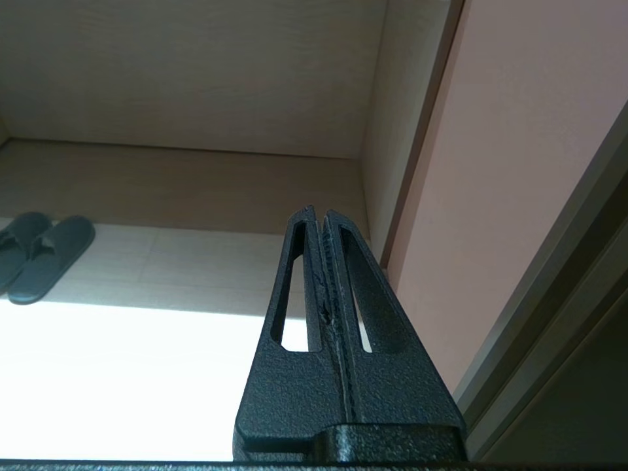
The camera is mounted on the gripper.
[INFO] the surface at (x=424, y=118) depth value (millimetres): 722
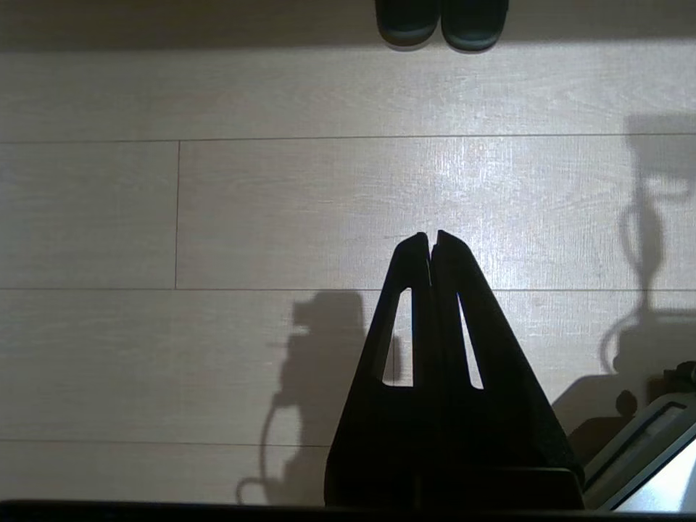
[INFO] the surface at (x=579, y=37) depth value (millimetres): 570
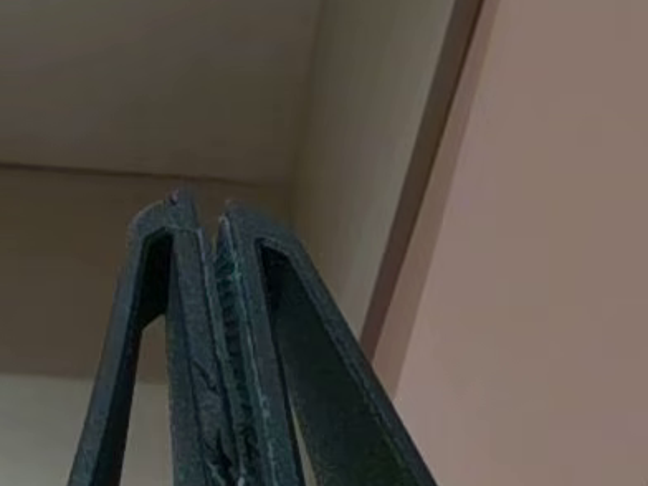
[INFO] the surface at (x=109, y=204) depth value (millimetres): 1404
